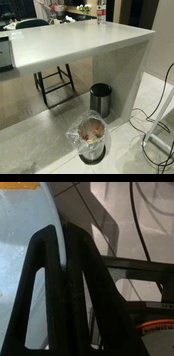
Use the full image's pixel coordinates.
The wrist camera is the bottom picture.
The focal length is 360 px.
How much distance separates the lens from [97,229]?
804 millimetres

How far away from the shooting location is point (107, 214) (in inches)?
31.05

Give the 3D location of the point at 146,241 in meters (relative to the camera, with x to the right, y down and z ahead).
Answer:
(0.125, -0.061, 0.810)

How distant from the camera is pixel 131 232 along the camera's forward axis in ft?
2.635

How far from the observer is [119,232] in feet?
2.637

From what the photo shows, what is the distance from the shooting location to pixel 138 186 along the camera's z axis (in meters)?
0.762

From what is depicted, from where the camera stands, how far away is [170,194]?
0.767m

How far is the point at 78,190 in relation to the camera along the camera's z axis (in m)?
0.768

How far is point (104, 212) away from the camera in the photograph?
2.583ft

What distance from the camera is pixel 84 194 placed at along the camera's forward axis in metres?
0.771
